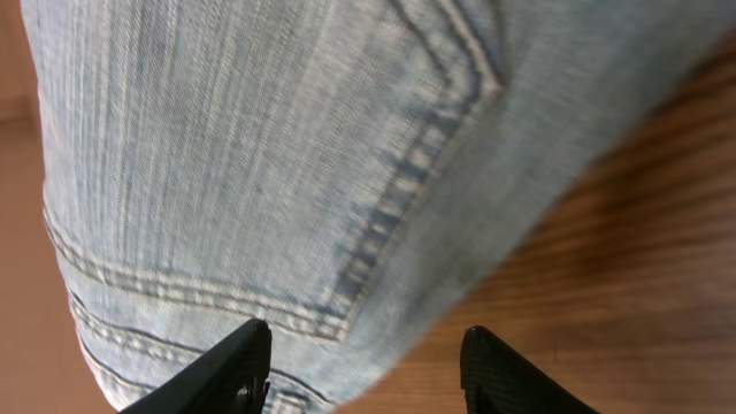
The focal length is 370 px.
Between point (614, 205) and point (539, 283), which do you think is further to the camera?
point (539, 283)

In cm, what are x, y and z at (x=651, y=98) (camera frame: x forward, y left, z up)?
(7.6, -5.8, 2.2)

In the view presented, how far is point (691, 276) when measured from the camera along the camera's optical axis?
0.085m

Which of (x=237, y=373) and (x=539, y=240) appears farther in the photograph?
(x=539, y=240)

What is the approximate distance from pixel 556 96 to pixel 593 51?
1.2 centimetres

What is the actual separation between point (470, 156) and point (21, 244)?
69.0 cm

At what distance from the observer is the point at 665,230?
84 mm

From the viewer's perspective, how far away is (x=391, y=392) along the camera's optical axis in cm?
19.8

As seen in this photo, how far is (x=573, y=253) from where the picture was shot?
101 mm

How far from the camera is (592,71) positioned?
8.0cm

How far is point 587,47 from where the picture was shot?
78 millimetres

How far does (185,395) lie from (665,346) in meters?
0.112

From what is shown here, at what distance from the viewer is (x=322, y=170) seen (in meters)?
0.135

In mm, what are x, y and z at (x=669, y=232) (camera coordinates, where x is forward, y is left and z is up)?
(84, -68, -6)

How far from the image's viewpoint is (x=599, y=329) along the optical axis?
105mm

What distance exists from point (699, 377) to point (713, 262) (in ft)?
0.110

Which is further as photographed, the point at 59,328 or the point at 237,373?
the point at 59,328

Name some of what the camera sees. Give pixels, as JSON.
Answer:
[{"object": "back pocket", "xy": [391, 161]}]
